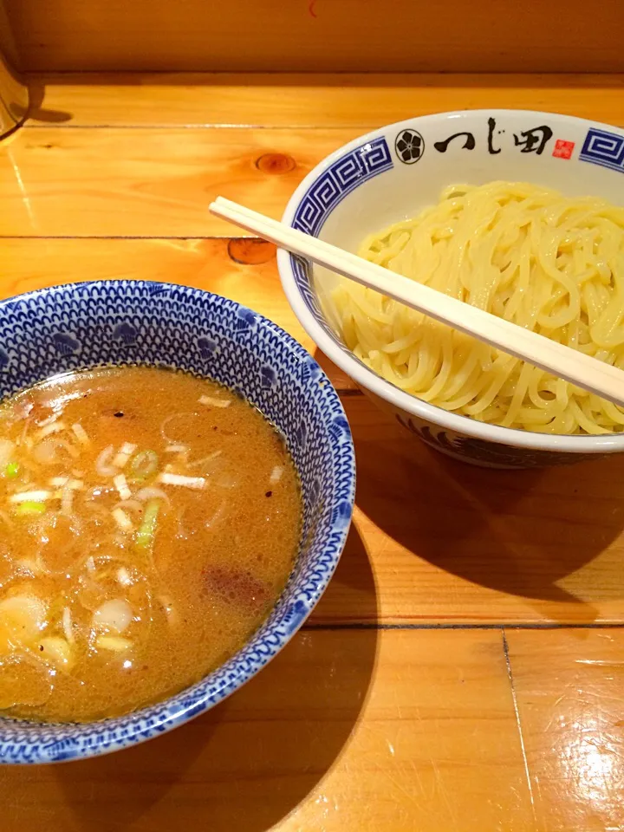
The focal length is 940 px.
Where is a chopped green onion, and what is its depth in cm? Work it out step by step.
Position in the image: (148, 525)
Opposite edges: (142, 548), (155, 500)
Span in the image = √((155 − 142)² + (548 − 500)²) = 50 px
True span ≈ 1.7 cm
Distance = focal length × true span / span in the image = 940 × 1.7 / 50 = 32.0 cm
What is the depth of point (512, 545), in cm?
35.9
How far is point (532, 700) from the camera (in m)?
0.323
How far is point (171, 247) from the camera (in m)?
0.470
